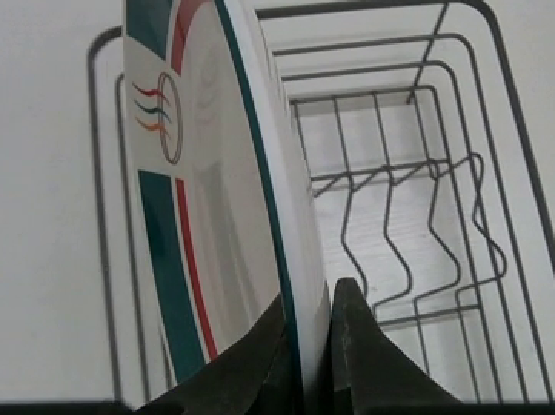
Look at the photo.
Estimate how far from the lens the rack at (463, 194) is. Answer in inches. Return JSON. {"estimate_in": 17.8}
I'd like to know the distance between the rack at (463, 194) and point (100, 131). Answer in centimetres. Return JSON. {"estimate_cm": 27.7}
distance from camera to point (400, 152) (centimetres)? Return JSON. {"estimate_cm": 46.1}
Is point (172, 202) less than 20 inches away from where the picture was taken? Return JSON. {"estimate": true}
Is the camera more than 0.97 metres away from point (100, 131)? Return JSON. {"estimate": false}
